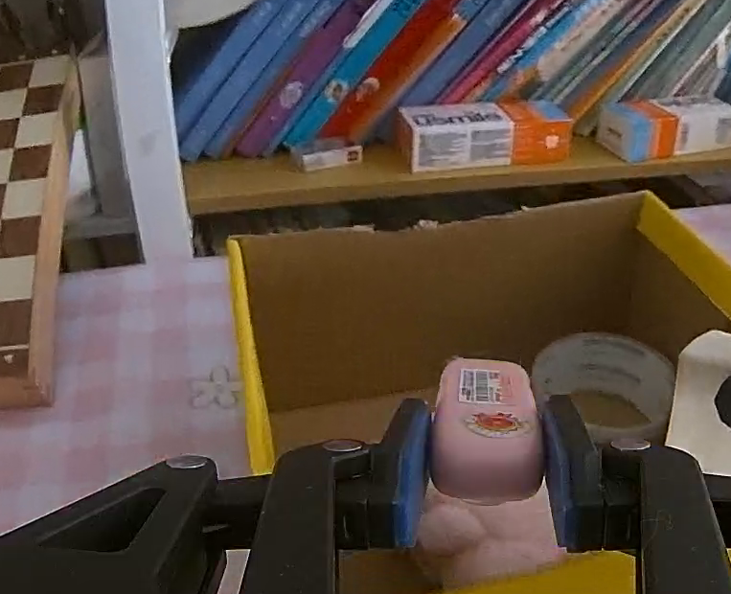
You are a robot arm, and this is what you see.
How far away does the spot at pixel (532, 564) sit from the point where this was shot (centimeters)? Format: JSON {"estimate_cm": 26.3}
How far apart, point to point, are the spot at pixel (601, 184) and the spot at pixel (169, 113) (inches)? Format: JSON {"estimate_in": 17.0}
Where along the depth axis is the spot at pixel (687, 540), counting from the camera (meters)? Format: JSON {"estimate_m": 0.072}
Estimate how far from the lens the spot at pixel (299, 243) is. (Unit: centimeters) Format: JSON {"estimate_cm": 35.7}
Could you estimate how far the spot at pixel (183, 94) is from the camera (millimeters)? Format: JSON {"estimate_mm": 577}
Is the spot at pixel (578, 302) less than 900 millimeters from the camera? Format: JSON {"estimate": true}
